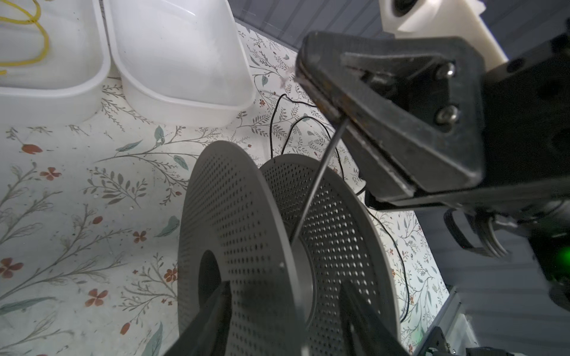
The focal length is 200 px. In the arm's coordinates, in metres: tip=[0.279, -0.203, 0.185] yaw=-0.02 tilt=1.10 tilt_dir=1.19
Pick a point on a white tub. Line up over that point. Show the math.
White tub: pixel (177, 48)
Spot straight below the gripper: (192, 298)
Error right in the image ≈ -0.095 m
Error up in the image ≈ 0.320 m
Image right, in the arm's axes = (cos(yaw), sin(yaw)) = (cos(-0.02), sin(-0.02)) = (1.000, -0.020)
Image up, in the arm's axes = (-sin(yaw), cos(yaw)) = (0.020, 1.000)
Move = error right × image right + error up × image up = -0.095 × (1.000, -0.020) + 0.320 × (0.020, 1.000) = (-0.089, 0.322) m
Target = tip + move = (0.279, -0.203) + (-0.089, 0.322) = (0.190, 0.119) m
Distance to move = √((-0.089)² + 0.322²) = 0.334 m
Lined up to begin with (within 0.02 m)? 0.334 ≥ 0.02, so no
